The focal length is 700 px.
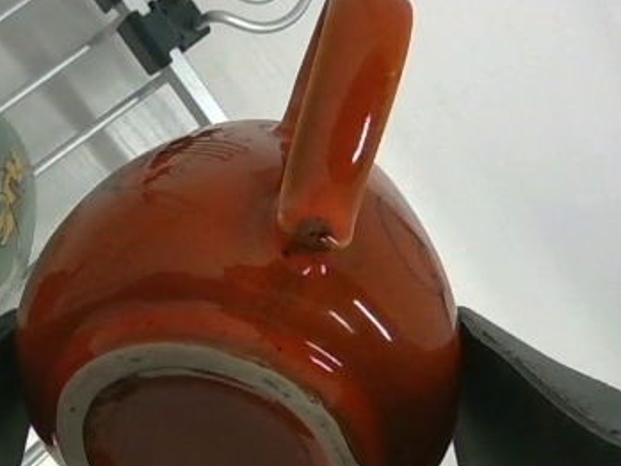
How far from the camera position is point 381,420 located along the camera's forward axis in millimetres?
103

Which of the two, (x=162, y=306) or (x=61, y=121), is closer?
(x=162, y=306)

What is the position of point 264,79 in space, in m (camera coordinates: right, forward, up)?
(-0.021, 0.310, 0.069)

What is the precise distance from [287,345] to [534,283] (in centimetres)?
32.7

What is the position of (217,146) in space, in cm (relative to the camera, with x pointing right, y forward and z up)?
(-1.5, 11.4, 1.4)

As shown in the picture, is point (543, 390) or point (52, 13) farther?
point (52, 13)

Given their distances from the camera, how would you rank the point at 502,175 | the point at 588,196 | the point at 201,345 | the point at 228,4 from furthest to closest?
the point at 588,196, the point at 502,175, the point at 228,4, the point at 201,345

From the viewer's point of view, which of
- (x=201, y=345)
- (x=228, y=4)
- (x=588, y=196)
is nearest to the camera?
(x=201, y=345)

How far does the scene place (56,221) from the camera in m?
0.266

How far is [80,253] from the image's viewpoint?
0.341 feet

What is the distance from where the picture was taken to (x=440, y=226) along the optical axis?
36.3 centimetres

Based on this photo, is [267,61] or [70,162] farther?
[267,61]

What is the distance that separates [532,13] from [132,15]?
0.845 ft

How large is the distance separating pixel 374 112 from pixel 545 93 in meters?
0.328

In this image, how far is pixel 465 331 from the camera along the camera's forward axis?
133 millimetres

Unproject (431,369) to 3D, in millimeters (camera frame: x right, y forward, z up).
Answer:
(18, 110, -21)

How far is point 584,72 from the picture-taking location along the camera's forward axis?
0.413 metres

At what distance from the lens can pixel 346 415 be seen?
9.9cm

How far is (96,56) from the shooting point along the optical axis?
0.272 m

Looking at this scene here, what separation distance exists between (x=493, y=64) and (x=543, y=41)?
3.9 centimetres

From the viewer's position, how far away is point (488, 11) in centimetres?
37.6

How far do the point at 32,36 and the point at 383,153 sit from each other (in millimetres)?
170
